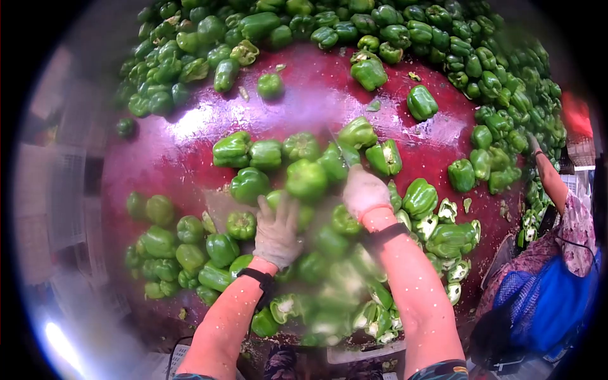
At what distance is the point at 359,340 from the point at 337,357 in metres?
0.155

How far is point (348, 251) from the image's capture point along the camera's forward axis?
0.436 metres

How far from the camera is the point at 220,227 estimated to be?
1.571ft

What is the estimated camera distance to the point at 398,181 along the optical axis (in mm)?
464

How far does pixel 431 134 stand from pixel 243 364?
4.521ft

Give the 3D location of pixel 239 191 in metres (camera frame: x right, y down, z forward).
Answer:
(-0.146, -0.024, 0.385)

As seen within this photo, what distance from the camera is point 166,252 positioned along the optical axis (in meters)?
0.405

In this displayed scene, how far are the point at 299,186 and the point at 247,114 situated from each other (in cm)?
25.6

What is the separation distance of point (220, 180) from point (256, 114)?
0.195 meters

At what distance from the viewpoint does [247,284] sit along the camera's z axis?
31.5cm

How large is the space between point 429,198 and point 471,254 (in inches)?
12.98

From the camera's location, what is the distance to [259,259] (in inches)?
14.63

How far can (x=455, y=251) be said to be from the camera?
392mm

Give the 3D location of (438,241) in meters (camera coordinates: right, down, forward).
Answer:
(0.337, 0.102, 0.427)

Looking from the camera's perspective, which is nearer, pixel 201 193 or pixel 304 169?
pixel 304 169

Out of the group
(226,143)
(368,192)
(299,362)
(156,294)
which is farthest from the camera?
(299,362)

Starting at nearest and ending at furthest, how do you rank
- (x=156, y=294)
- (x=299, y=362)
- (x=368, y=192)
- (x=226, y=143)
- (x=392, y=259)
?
(x=392, y=259)
(x=368, y=192)
(x=226, y=143)
(x=156, y=294)
(x=299, y=362)

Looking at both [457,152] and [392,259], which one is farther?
[457,152]

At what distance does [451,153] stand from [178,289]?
3.139 feet

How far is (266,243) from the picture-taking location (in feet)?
1.267

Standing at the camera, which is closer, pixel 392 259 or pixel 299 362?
pixel 392 259

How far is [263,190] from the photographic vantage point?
16.14 inches

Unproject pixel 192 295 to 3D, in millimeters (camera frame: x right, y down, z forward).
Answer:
(-376, 294, 491)
